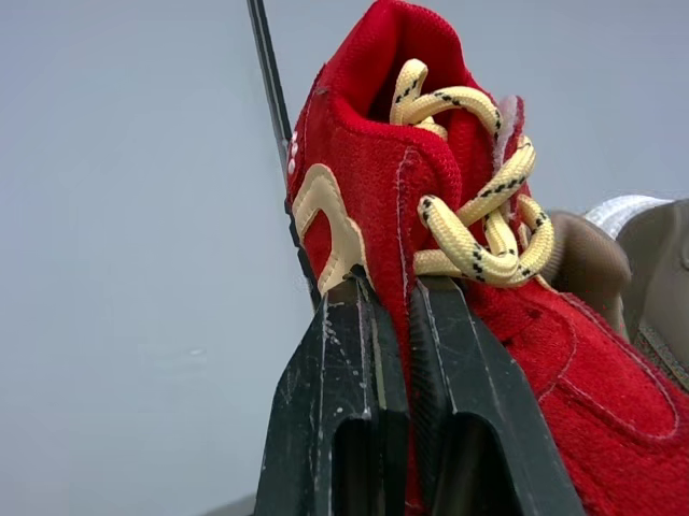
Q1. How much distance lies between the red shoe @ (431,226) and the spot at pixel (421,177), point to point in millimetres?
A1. 10

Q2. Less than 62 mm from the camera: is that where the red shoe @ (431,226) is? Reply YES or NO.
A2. NO

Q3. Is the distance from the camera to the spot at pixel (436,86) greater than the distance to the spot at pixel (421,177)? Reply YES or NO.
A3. YES

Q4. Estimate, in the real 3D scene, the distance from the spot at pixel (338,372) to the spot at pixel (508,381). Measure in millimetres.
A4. 25

